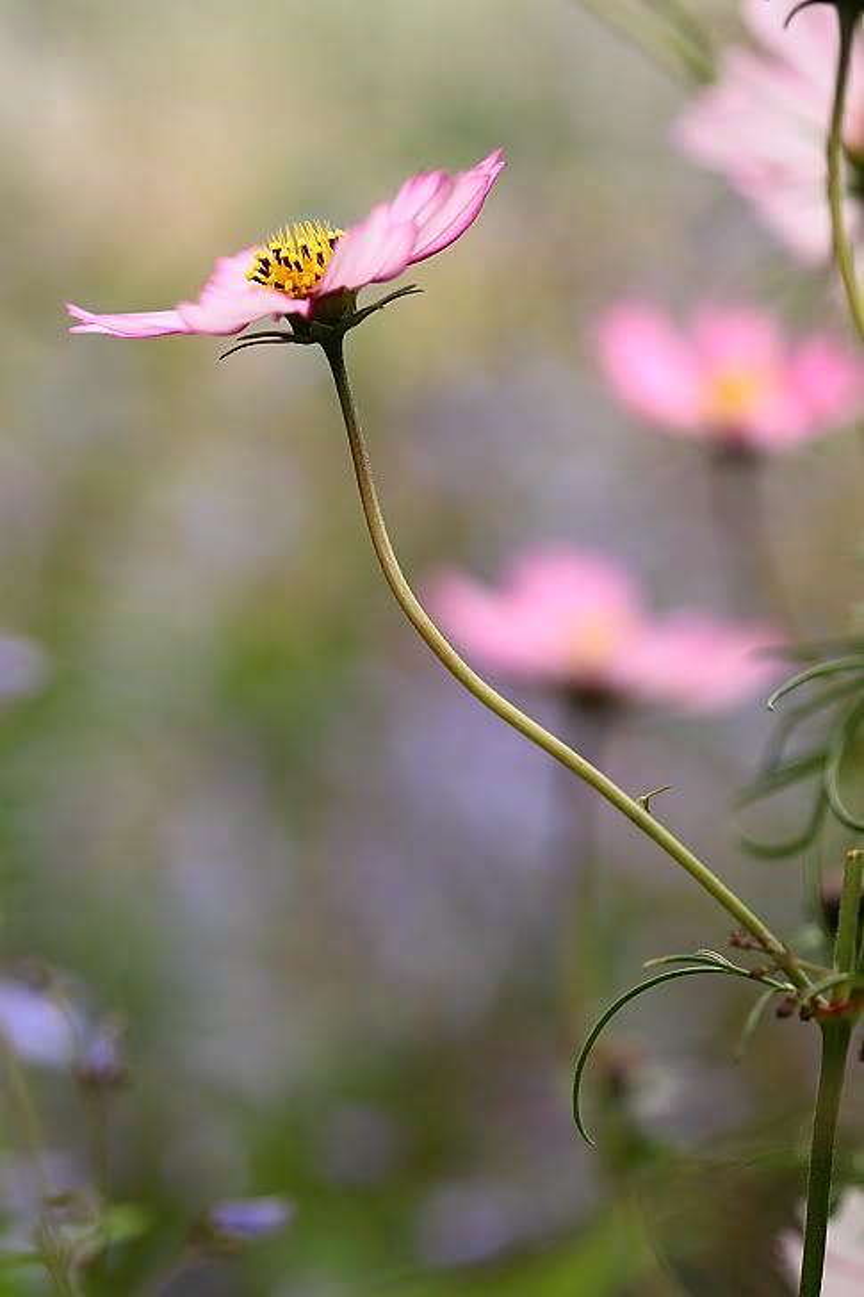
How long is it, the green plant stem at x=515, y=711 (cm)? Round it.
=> 11 centimeters
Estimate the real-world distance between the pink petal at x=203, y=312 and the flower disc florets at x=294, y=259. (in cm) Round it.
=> 4 centimeters
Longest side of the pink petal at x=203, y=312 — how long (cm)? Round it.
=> 3 centimeters
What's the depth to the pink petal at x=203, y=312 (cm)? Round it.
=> 38 centimeters
